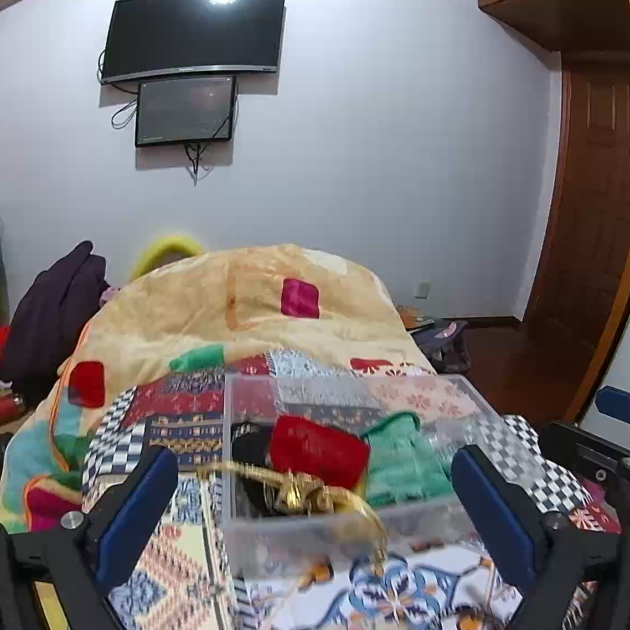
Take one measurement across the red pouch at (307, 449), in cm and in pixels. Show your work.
True size ~ 7.3 cm
Endpoints: (270, 439), (367, 465)
Size in pixels = sqrt((367 - 270)**2 + (465 - 439)**2) = 100 px
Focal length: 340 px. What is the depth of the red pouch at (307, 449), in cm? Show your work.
Depth = focal length * true size / size in pixels = 340 * 7.3 / 100 = 24.8 cm
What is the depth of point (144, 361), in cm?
55.5
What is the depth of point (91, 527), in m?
0.061
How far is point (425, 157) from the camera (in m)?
1.422
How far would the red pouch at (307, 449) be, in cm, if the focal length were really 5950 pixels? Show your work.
Depth = focal length * true size / size in pixels = 5950 * 7.3 / 100 = 434.4 cm
